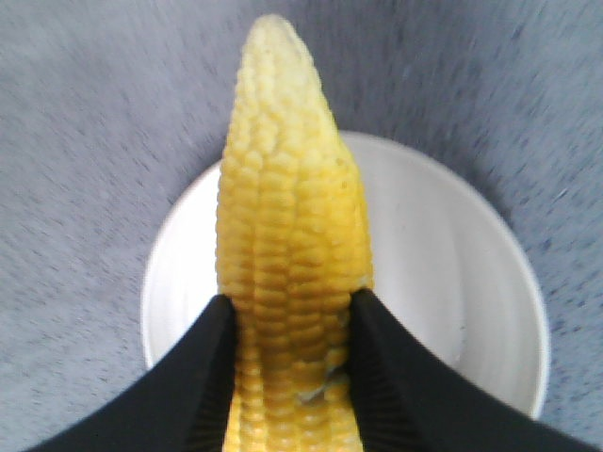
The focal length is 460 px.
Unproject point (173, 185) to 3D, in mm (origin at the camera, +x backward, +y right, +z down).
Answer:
(-265, -66, -8)

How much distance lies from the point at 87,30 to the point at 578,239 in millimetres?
281

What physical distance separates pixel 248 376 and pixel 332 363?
15mm

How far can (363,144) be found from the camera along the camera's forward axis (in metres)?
0.211

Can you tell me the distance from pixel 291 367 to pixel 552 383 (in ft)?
0.566

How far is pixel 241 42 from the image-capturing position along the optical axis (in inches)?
9.94

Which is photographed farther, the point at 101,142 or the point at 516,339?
the point at 101,142

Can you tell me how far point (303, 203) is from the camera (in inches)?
4.14

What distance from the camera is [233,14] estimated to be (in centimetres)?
25.3

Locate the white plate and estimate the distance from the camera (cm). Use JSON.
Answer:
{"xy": [452, 265], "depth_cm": 21.6}

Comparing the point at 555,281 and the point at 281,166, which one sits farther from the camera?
the point at 555,281

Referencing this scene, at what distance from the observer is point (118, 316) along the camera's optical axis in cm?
27.8

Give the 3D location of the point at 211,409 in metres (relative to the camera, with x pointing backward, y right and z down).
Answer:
(-0.070, -0.012, 0.031)

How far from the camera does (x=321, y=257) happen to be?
10.5 centimetres

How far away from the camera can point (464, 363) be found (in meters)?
0.218

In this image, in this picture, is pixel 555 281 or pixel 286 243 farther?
pixel 555 281

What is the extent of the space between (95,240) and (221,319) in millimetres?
209

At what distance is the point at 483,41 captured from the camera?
219mm
